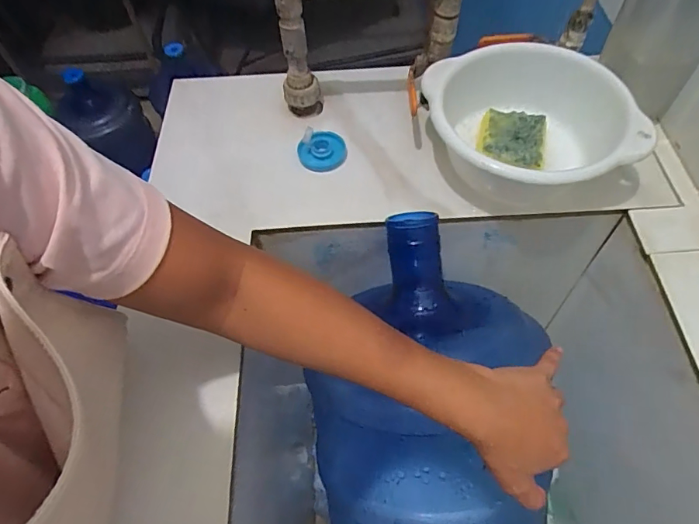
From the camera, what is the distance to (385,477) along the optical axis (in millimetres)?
423

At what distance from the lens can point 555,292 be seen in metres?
0.62

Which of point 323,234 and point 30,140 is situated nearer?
point 30,140

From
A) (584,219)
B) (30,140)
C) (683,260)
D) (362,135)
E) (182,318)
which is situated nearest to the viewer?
(30,140)

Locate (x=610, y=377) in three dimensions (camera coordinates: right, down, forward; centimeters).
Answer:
(32.4, 14.3, 57.4)

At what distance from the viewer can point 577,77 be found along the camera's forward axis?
0.51 metres

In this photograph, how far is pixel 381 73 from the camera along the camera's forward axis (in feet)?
2.11

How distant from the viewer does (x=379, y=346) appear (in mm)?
337

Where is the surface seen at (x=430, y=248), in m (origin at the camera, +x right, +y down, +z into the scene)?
(0.080, -0.013, 0.456)

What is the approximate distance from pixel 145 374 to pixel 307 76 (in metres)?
0.39

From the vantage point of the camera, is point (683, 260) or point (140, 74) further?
point (140, 74)

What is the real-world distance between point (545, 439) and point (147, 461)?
1.044 feet

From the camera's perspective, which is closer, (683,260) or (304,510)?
(683,260)

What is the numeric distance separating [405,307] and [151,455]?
259 mm

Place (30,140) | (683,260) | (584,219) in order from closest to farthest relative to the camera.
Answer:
(30,140)
(683,260)
(584,219)

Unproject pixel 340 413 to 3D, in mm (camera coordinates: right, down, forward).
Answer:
(-8, 141, 430)

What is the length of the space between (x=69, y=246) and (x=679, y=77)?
1.969 ft

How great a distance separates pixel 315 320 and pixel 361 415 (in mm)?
131

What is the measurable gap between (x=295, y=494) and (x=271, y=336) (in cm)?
48.3

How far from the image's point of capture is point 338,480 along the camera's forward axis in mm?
461

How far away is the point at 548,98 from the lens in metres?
0.54

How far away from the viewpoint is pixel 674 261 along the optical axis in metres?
0.47

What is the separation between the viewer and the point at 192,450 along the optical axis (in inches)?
15.23
